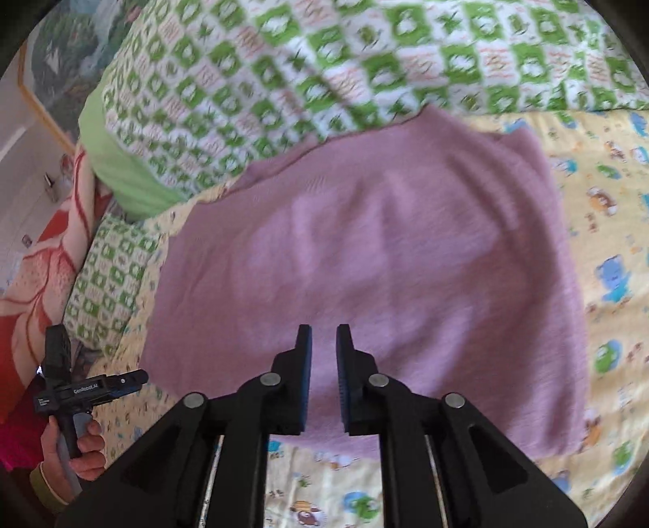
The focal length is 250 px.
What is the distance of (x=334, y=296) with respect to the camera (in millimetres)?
201

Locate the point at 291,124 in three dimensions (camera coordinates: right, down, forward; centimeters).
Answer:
(-3.9, -18.1, 27.6)

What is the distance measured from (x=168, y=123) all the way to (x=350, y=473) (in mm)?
487

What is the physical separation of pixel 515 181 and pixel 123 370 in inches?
26.49

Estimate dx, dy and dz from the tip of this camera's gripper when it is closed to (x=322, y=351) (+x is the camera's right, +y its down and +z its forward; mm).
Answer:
(-1, 28, 58)

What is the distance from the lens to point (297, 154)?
26.5 centimetres

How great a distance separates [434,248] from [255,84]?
0.867 ft

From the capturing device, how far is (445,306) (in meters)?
0.152

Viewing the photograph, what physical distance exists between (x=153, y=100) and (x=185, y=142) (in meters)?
0.098

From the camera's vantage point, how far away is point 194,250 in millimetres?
325

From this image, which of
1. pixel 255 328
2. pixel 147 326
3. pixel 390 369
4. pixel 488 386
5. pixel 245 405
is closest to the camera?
pixel 245 405

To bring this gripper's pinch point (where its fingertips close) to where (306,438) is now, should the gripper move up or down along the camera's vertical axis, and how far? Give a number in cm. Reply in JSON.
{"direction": "down", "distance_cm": 9.5}

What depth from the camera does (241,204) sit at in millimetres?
307

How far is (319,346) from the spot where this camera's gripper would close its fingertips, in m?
0.065

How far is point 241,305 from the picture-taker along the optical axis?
240 mm

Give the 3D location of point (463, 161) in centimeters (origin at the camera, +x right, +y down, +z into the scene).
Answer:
(11.6, -8.8, 16.8)

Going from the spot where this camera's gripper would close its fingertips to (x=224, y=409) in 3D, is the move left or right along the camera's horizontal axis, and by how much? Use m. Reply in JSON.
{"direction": "left", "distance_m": 0.032}

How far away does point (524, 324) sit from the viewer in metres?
0.113

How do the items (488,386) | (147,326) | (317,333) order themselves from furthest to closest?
1. (147,326)
2. (317,333)
3. (488,386)

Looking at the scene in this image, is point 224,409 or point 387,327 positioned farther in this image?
point 387,327

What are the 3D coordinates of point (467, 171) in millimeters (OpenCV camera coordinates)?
(116, -77, 164)

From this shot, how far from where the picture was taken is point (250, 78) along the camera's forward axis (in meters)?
0.221

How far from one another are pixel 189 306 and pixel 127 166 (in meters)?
0.392

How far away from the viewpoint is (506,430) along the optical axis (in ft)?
0.292

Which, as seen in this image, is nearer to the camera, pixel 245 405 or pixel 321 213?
pixel 245 405

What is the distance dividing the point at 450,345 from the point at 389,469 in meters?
0.119
